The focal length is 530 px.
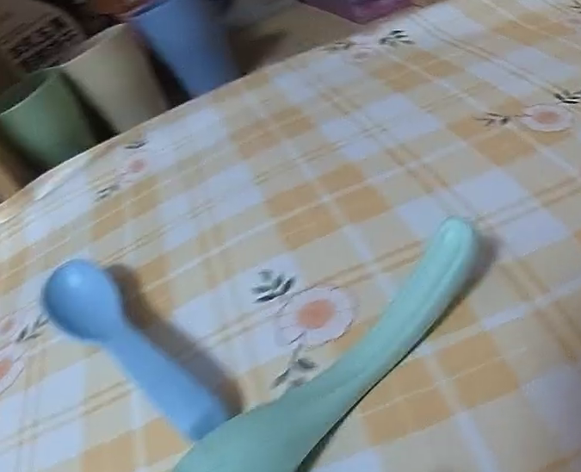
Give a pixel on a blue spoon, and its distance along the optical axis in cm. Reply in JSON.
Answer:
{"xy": [121, 344], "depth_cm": 18.9}

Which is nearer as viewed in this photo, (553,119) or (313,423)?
(313,423)

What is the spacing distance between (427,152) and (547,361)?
5.13 inches

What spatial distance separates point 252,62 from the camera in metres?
0.526

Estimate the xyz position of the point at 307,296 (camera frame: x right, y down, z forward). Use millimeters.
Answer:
(7, 23, 202)

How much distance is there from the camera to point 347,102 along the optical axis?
0.325 meters

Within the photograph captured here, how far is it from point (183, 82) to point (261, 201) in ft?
0.835

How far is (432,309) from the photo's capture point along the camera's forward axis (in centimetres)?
16.5

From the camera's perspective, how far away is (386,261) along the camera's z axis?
0.668 ft

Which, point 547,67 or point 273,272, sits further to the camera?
point 547,67

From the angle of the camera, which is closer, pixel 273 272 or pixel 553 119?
pixel 273 272

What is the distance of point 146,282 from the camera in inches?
9.95

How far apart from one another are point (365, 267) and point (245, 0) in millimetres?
533

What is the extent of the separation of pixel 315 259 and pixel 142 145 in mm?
213

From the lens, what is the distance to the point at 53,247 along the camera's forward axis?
33.0 cm

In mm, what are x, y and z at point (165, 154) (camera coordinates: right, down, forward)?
(-84, -59, 365)

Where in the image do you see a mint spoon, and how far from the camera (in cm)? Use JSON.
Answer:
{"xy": [276, 421], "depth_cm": 14.3}

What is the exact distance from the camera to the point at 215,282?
231 millimetres

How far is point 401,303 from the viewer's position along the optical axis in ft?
0.554
